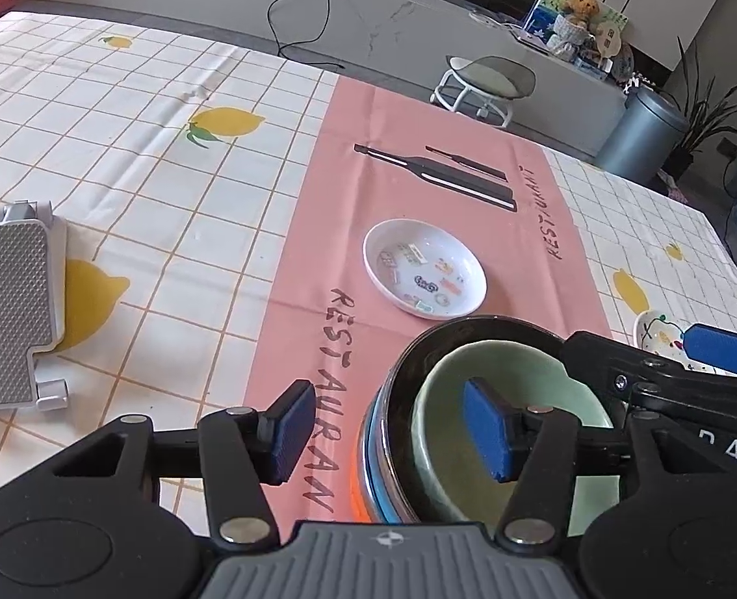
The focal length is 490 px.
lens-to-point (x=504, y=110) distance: 1.44 meters
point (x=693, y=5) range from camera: 1.45 meters
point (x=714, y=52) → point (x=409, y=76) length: 1.48 meters
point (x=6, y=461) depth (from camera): 0.18 meters
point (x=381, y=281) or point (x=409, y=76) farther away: Point (x=409, y=76)
